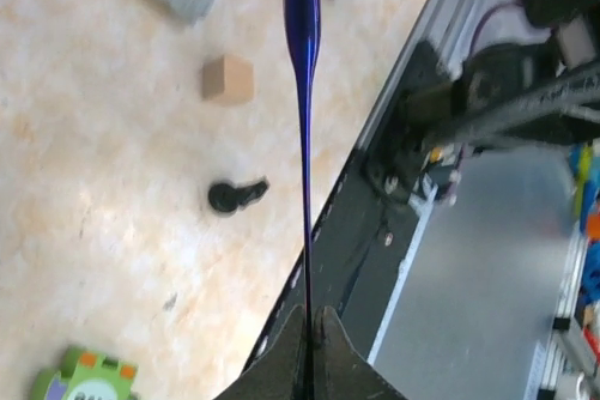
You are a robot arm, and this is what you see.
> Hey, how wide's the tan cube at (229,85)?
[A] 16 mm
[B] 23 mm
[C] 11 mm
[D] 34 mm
D
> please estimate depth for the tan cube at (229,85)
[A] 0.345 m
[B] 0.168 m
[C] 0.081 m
A
